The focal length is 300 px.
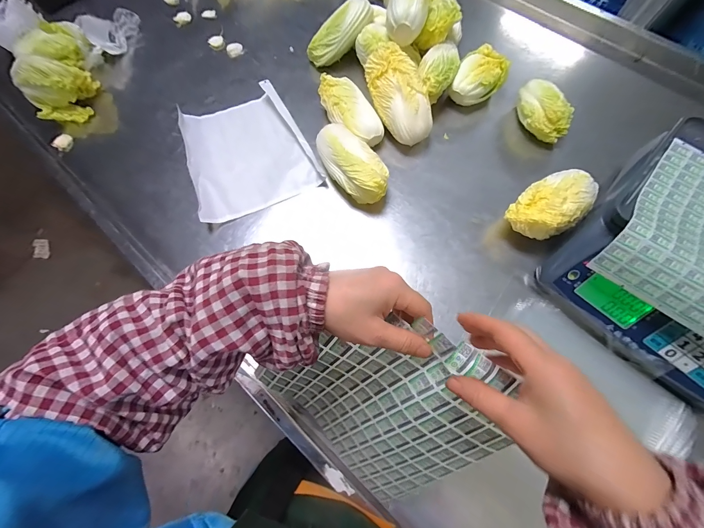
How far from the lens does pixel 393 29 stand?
580mm

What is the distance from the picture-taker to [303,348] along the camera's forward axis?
0.217 metres

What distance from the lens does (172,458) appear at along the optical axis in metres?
1.140

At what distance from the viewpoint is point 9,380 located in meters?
0.196

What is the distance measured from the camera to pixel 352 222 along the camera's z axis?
58.9cm

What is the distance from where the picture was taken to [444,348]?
0.794 feet

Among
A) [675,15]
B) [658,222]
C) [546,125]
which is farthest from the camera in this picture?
[675,15]

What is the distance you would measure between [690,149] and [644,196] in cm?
11.9

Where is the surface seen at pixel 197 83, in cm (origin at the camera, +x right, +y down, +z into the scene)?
(-36.9, -42.9, 70.4)

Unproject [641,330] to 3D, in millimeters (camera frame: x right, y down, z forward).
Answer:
(441, 102, 450)

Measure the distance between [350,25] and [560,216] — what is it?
0.599 m

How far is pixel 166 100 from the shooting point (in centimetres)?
68.9

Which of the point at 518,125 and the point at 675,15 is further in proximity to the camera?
the point at 675,15

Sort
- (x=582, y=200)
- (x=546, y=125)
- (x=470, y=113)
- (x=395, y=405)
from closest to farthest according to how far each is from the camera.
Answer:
(x=395, y=405) < (x=582, y=200) < (x=546, y=125) < (x=470, y=113)

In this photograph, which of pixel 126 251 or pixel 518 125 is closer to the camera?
pixel 126 251

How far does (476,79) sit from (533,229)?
347 mm

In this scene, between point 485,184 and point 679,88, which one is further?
point 679,88

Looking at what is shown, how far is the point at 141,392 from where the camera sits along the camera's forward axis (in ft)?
0.702

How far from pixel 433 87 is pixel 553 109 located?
238 millimetres

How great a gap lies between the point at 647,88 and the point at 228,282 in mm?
1050

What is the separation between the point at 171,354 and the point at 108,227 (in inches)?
19.67

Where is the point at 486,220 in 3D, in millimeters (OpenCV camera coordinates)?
(264, -84, 579)

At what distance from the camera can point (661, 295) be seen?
401 mm
